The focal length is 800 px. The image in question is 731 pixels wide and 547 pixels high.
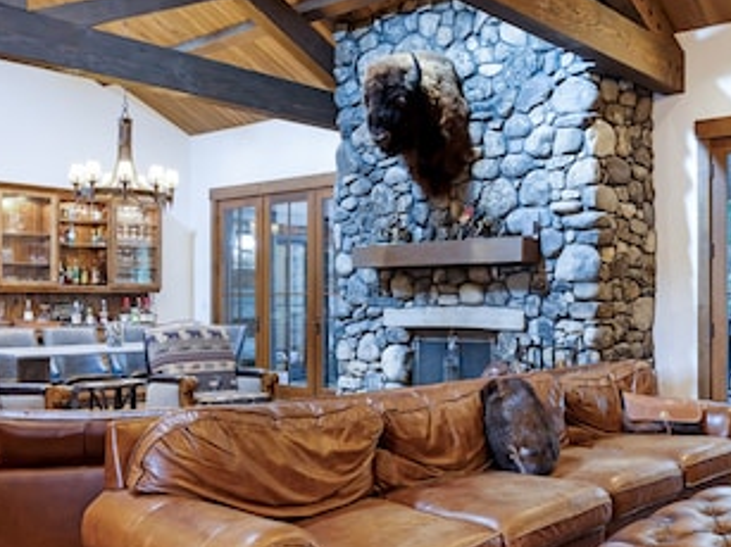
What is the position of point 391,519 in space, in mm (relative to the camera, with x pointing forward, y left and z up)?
(2750, -96, -841)

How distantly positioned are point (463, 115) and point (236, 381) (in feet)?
9.14

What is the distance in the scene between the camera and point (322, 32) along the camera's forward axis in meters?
8.07

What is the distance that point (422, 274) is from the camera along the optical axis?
681 cm

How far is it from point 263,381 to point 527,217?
2.48 m

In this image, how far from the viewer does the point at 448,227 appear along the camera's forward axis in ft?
21.5

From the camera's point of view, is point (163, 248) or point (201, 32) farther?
point (163, 248)

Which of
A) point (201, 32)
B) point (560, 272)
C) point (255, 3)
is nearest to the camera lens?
point (560, 272)

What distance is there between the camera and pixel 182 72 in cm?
665

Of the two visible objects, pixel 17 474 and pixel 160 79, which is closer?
pixel 17 474

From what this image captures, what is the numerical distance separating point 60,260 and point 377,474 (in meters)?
8.07

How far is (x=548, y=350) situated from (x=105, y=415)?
3.47 m

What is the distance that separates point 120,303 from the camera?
1106cm

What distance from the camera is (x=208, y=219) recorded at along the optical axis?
11031 millimetres

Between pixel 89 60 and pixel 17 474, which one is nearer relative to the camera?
pixel 17 474

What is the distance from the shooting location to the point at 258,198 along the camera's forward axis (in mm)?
10316

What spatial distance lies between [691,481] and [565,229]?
244 centimetres

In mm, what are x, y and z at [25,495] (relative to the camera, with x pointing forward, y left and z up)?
(3021, 1140, -770)

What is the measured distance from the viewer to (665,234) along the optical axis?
6.01 m

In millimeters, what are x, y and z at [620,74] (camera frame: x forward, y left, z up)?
(5598, -1829, 1434)

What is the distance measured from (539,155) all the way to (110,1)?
3440 mm

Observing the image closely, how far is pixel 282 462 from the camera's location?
2.88m

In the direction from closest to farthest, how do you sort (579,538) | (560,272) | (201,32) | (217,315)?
(579,538) → (560,272) → (201,32) → (217,315)
